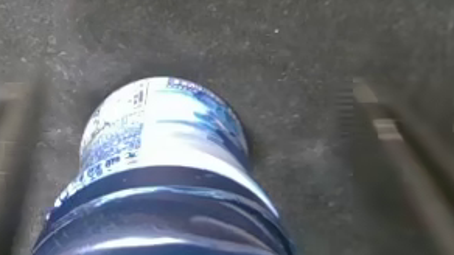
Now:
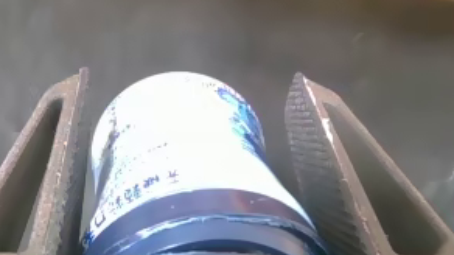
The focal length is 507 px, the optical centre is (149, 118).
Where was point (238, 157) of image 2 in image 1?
on the gripper
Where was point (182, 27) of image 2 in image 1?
out of view
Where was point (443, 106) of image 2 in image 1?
out of view
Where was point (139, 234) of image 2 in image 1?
on the gripper
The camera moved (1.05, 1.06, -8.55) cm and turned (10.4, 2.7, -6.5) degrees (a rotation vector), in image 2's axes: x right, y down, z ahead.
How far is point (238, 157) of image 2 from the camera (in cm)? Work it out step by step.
Same point in image 1: it moves with the camera, so can't triangulate
Depth ~ 9.9 cm
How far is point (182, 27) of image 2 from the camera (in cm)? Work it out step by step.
Same point in image 1: out of view, so can't triangulate
Depth ~ 22.4 cm
